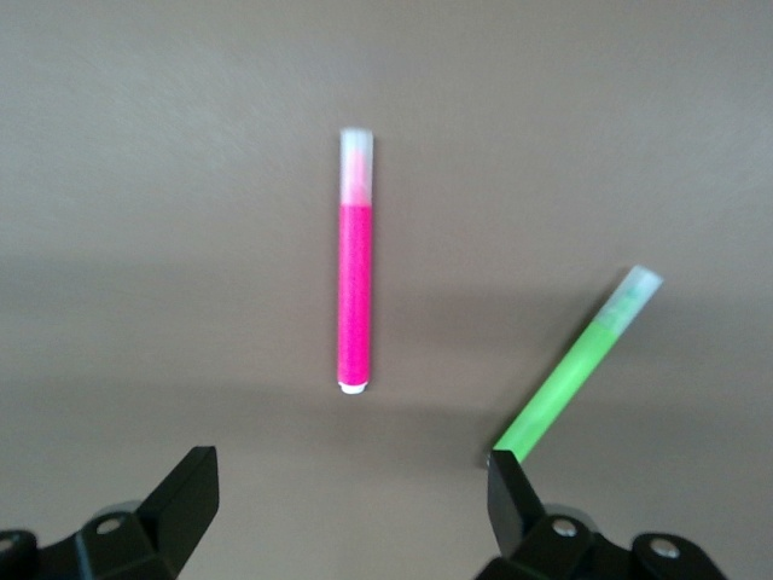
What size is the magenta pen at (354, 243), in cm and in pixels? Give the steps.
True size ≈ 13.7 cm
Endpoints: (353, 393), (356, 128)
Size in pixels = √((356 − 353)² + (393 − 128)²) = 265 px
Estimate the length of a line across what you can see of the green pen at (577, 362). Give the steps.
True size ≈ 1.5 cm
Endpoints: (566, 354), (590, 373)
Size in pixels = √((590 − 566)² + (373 − 354)²) = 31 px
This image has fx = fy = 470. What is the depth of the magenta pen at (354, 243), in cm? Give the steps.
Depth = focal length × true size / size in pixels = 470 × 13.7 / 265 = 24.3 cm
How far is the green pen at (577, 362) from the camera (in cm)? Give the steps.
Depth = focal length × true size / size in pixels = 470 × 1.5 / 31 = 22.7 cm
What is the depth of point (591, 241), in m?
0.240
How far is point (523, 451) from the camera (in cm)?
25.3
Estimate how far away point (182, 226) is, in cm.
24.5
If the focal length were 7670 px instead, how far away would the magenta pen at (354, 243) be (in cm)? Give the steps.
Depth = focal length × true size / size in pixels = 7670 × 13.7 / 265 = 396.5 cm
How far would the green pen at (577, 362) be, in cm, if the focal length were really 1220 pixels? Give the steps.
Depth = focal length × true size / size in pixels = 1220 × 1.5 / 31 = 59.0 cm
